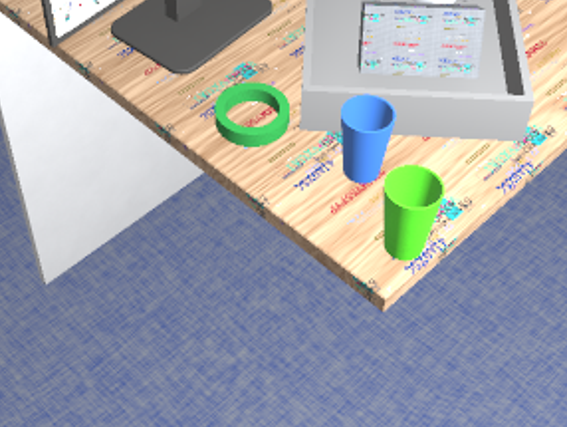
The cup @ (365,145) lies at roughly 1.23 m from the camera.
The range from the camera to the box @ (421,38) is 1.36 m.
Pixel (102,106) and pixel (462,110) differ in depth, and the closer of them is pixel (462,110).
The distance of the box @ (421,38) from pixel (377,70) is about 0.07 m.
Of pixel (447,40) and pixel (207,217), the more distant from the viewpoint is pixel (207,217).
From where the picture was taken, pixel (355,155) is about 1.25 m away.
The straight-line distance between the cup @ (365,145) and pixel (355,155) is 0.03 m.
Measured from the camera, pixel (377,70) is 1.37 m away.
